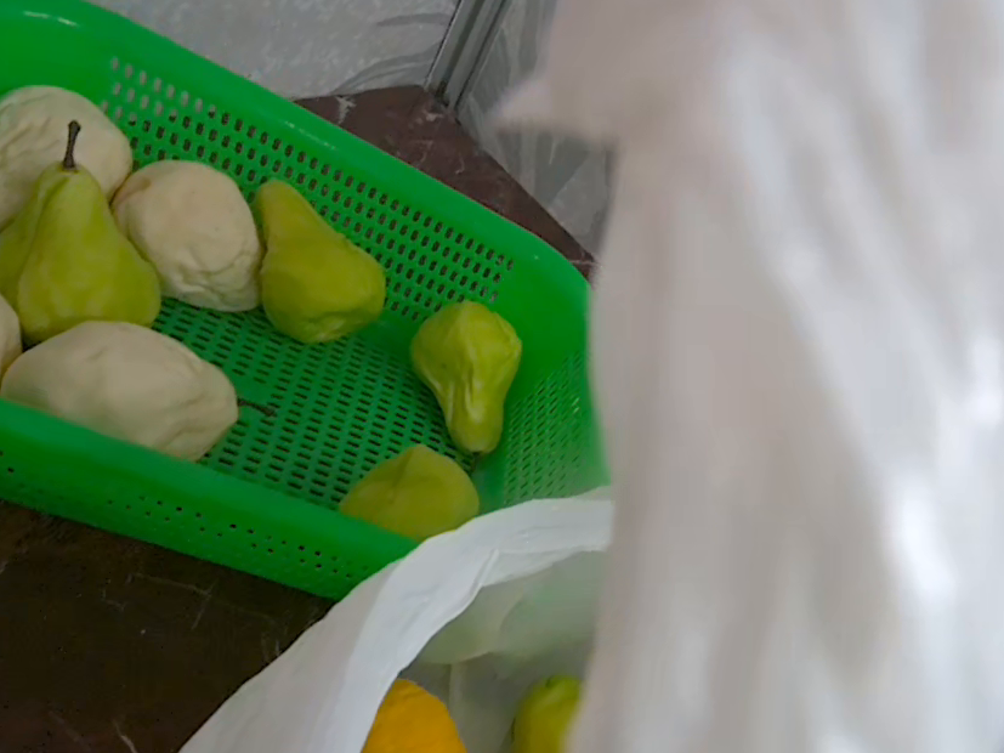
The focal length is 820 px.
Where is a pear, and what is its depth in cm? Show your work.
Position in the image: (318, 273)
Endpoints: (266, 313), (336, 233)
Size in the image = sqrt((336 - 266)**2 + (313 - 233)**2) = 106 px
Physical size ~ 5.9 cm
Distance from the camera = focal length * physical size / size in the image = 820 * 5.9 / 106 = 45.6 cm
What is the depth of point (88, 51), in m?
0.439
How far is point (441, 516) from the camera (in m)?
0.402
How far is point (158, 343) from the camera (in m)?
0.368
